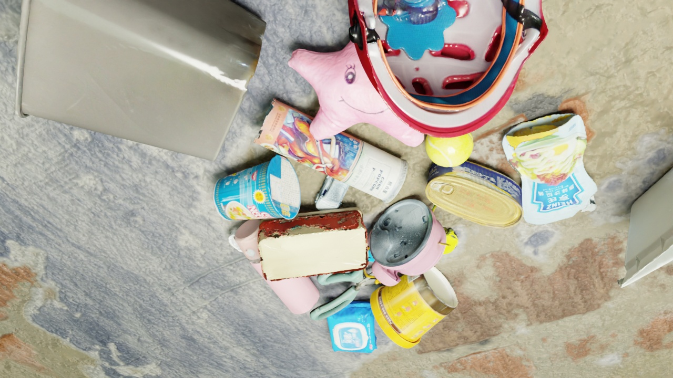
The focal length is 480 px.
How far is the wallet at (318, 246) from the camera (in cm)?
81.7
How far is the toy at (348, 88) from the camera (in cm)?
61.7
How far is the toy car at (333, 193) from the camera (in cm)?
76.3
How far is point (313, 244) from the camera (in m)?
0.714
